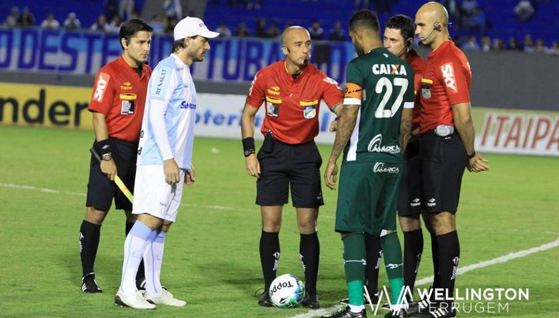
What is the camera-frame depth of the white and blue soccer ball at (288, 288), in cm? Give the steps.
Edges: (268, 290), (304, 290)
Real span across the line of sight ≈ 27.6 cm
Span in the image = 304 - 268 = 36 px
Focal length ≈ 2030 px
Depth = focal length · real span / span in the image = 2030 · 27.6 / 36 = 1556.3 cm
